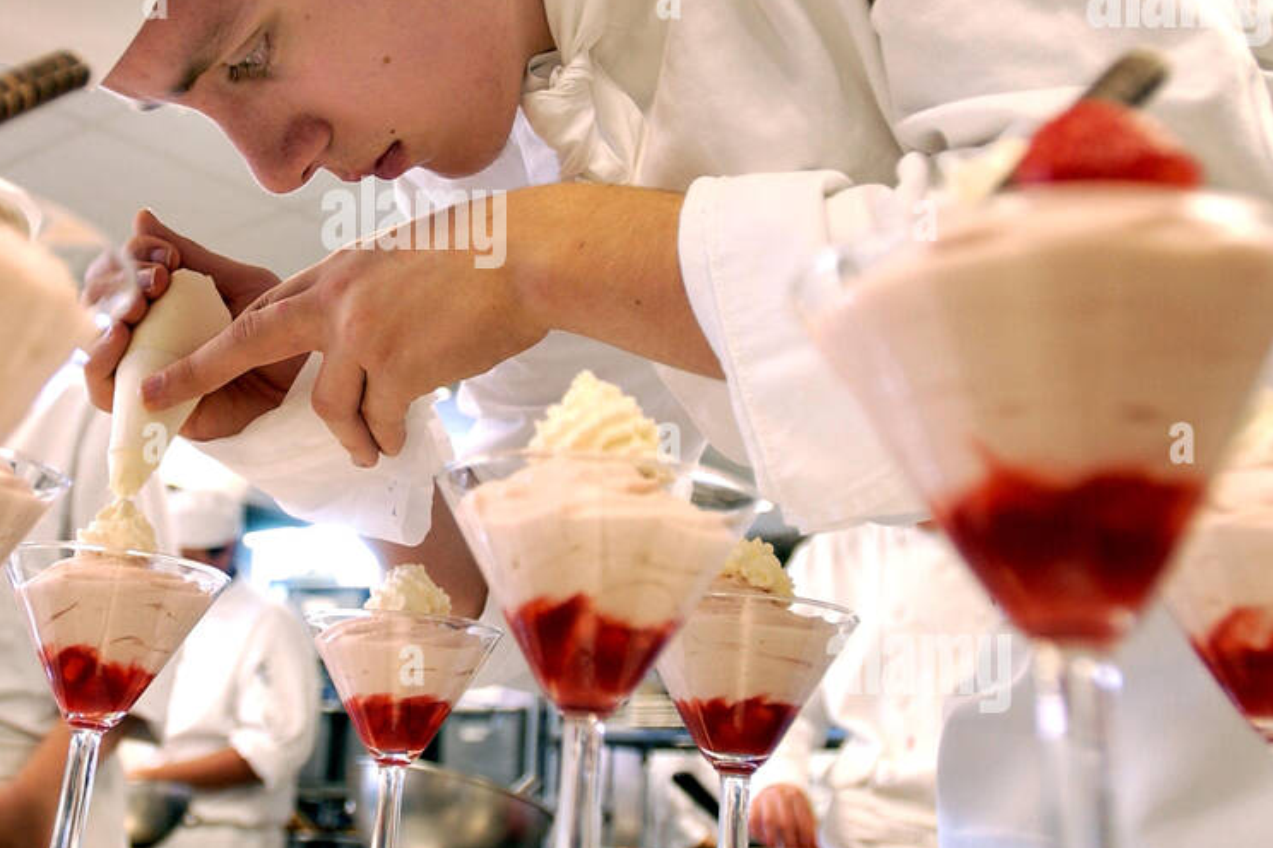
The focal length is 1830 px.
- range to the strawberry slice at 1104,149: 339 millimeters
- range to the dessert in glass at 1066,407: 352 millimeters
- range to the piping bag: 704 millimeters
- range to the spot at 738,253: 528 millimeters
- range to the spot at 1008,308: 348 millimeters
